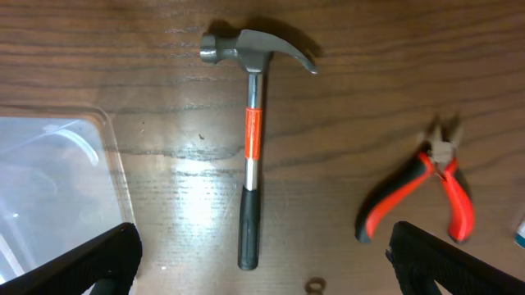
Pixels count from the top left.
The orange label — how far ahead of the fingertips along the approach axis? [inches] No need to be exact. Leave out the unit. 3
